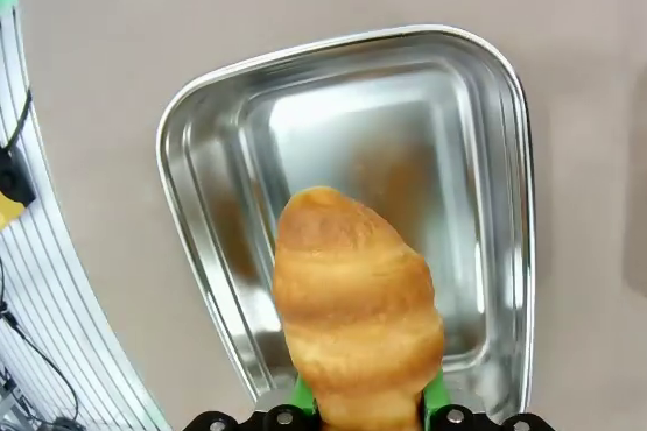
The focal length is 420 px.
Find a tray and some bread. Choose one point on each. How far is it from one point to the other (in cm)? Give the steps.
Tray: at (406, 117), depth: about 17.3 cm
Bread: at (351, 285), depth: about 10.2 cm
Offset in the image plane: about 6.8 cm
Depth offset = 17.3 - 10.2 = 7.1 cm
Total distance = sqrt(offset in the image plane^2 + depth offset^2) = sqrt(6.8^2 + 7.1^2) = 9.8 cm
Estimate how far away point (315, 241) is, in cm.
10.4
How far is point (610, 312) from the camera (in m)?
0.211
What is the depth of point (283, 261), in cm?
10.9
